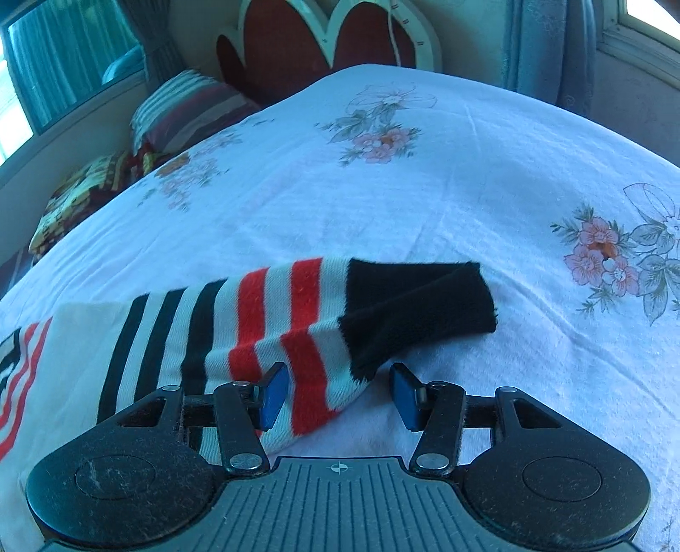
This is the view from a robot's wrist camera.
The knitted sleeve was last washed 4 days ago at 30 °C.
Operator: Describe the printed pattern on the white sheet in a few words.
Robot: Pink flowers with grey-green leaves
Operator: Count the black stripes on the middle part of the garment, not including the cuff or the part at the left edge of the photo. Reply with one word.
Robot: Three
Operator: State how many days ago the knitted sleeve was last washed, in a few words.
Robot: 4 days ago
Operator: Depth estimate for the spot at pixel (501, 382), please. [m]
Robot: Approximately 0.144 m.
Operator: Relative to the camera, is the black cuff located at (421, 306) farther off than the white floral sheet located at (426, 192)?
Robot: nope
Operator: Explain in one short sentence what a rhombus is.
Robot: A rhombus is a four-sided flat shape whose sides are all the same length.
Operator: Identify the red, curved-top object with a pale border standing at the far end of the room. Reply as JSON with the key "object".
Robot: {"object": "headboard"}
